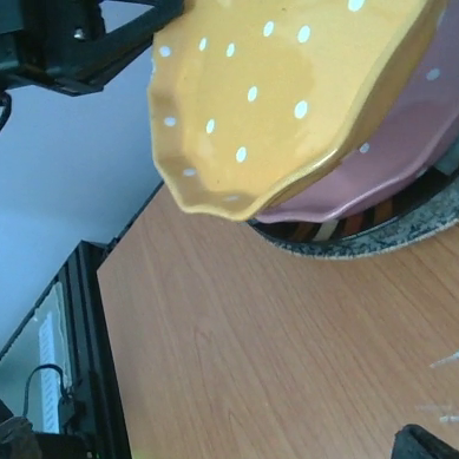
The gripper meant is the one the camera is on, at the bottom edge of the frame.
(1) how far left-right is the pink plate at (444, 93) relative to the hand
A. left: 116mm
B. right: 116mm
Solution: B. right: 116mm
(2) How far must I push the gripper forward so the fingertips line up with the pink plate?
A. 104mm
B. 183mm
Solution: B. 183mm
